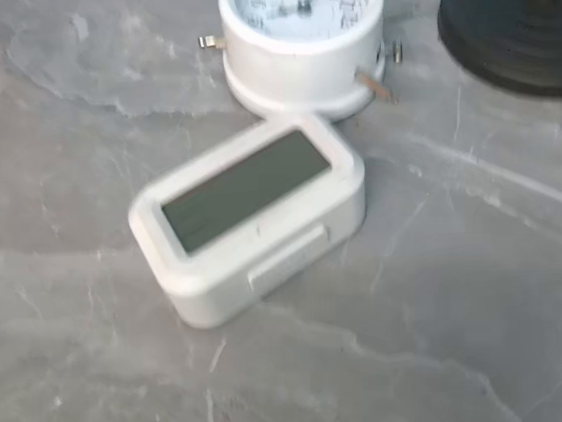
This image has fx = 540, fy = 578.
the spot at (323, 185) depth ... 21.5 cm
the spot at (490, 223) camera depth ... 22.9 cm
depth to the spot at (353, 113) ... 26.9 cm
